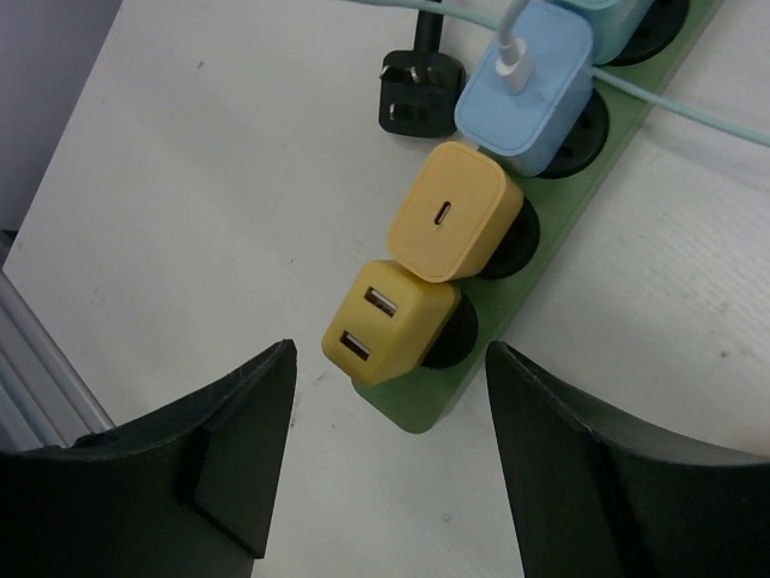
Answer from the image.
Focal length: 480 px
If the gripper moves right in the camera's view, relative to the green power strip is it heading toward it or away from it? toward it
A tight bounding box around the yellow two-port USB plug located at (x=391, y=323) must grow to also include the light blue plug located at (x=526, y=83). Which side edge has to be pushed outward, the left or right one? right
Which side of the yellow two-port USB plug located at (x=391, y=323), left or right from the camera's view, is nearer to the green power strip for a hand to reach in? right
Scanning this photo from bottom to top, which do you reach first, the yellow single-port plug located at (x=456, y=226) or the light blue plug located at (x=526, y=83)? the yellow single-port plug
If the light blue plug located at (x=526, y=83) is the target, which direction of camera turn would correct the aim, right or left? right
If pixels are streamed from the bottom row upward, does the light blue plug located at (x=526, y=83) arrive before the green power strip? no
